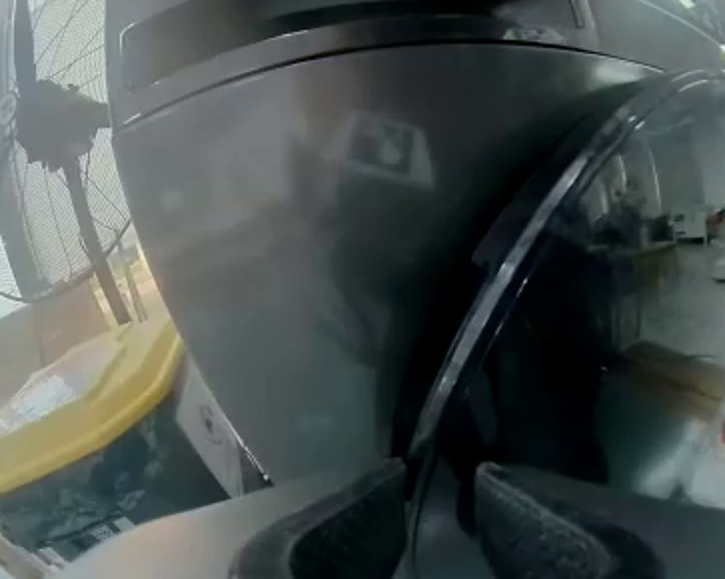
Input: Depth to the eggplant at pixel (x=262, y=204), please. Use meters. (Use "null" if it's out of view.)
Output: null
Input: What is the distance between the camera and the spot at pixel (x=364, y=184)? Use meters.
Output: approximately 0.117 metres
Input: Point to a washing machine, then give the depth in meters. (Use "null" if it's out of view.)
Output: (x=302, y=176), 0.114 metres
